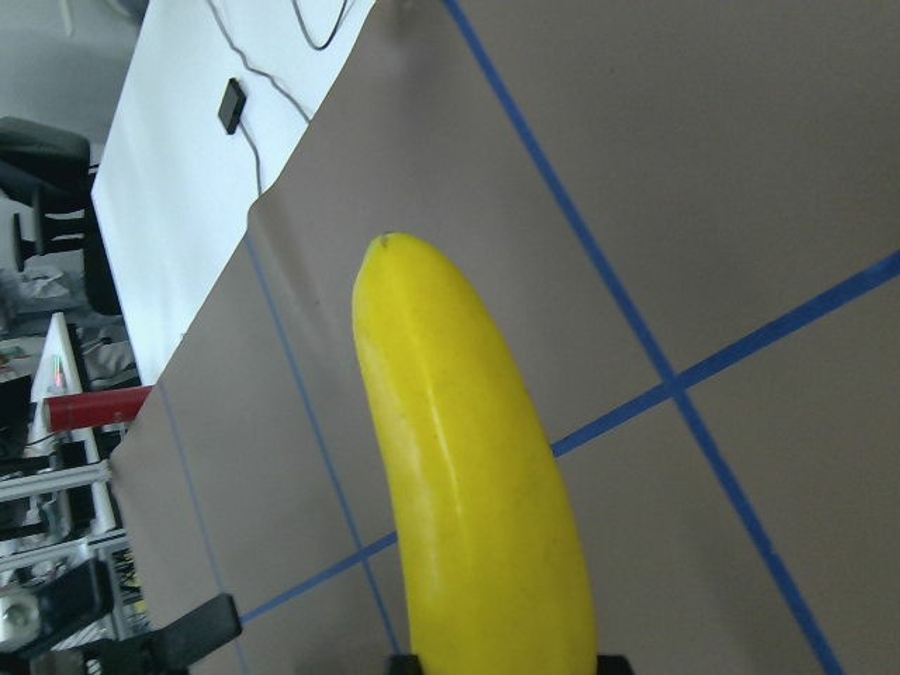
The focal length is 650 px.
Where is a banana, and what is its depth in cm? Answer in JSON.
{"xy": [495, 573], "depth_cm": 14.5}
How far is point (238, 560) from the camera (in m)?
0.888
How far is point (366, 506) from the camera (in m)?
0.644
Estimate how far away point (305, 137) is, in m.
0.665
